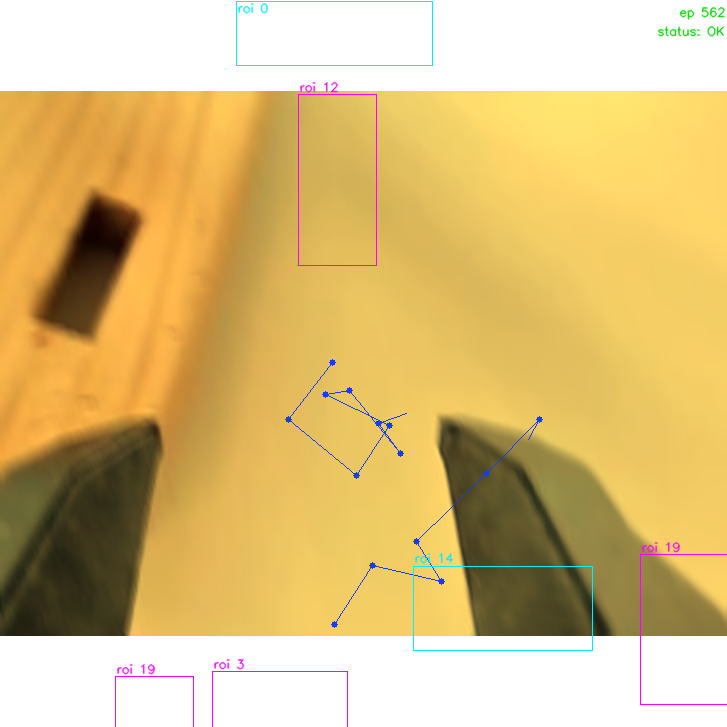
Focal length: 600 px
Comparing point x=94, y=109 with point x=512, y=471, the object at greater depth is point x=94, y=109.
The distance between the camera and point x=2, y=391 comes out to 11.2 cm.
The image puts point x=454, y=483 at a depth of 9.4 cm.
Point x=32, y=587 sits 5.7 cm from the camera.
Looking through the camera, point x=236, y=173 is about 15.7 cm away.
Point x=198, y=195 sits 15.0 cm from the camera.
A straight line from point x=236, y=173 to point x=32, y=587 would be 12.3 cm long.
